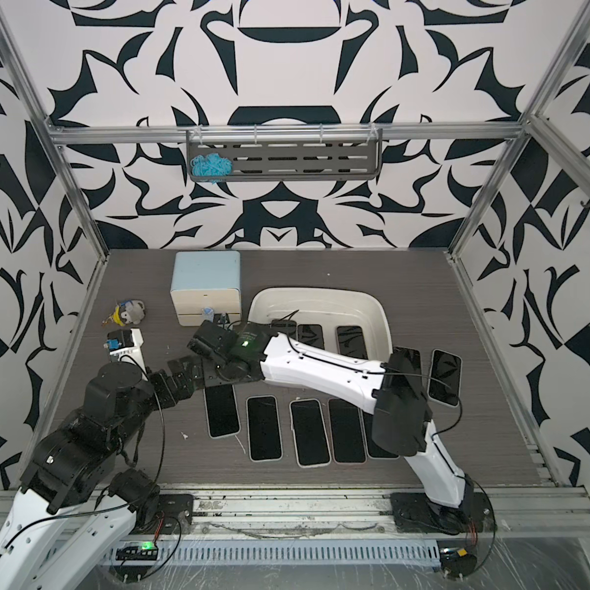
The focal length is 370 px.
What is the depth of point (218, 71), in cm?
83.8
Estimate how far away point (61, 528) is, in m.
0.436
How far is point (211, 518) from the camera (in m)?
0.762
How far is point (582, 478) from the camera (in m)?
0.789
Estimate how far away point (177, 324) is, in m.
1.022
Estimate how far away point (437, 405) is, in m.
0.901
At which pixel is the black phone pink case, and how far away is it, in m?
(262, 411), 0.885 m
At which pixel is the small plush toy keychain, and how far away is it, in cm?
(130, 312), 101.4 cm
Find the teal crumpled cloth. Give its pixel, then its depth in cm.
(212, 166), 92.2 cm
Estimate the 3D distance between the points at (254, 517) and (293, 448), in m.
0.157
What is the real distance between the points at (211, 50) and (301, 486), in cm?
95.7
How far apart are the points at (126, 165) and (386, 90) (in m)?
0.692
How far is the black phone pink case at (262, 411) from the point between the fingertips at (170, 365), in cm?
29.5
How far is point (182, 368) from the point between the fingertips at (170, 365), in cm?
10.3
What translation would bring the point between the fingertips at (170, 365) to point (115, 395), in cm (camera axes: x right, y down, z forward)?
-1.4, -1.0, -22.8
